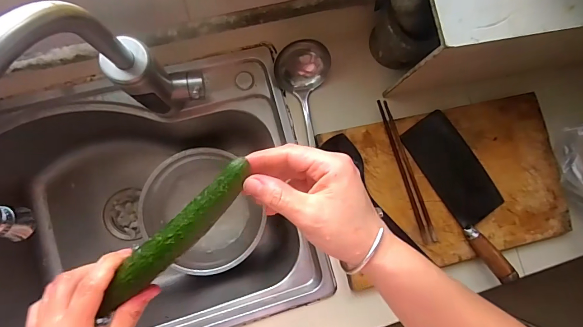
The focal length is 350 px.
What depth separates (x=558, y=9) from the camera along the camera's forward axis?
0.44 meters

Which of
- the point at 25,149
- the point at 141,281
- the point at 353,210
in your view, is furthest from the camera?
the point at 25,149

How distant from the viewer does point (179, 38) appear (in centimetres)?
45.1

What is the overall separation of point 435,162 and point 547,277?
0.53 metres

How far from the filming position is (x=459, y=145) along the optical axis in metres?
0.60

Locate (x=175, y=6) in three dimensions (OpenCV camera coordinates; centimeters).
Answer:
(-17.0, -23.1, 51.3)

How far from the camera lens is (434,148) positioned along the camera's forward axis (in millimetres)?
608

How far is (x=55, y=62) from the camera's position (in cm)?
42.9

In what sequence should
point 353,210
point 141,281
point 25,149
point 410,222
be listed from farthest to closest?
point 25,149 > point 410,222 > point 141,281 > point 353,210

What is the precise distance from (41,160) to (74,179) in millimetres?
72

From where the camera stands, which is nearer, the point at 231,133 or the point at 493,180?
the point at 493,180

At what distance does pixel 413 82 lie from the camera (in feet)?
2.05

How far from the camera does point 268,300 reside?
0.57 m

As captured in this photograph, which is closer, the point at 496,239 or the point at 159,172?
the point at 496,239

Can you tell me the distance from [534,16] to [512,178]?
280 mm

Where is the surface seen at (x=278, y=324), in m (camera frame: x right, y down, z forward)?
(-0.021, 0.262, 0.567)

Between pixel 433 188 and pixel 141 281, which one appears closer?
pixel 141 281

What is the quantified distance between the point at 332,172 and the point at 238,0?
0.40 m

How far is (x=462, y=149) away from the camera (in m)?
0.60

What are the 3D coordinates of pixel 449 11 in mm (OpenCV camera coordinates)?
(190, -183, 419)

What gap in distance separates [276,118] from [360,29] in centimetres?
21.6

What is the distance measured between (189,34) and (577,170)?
623mm

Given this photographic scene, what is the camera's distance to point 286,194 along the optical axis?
0.892 feet
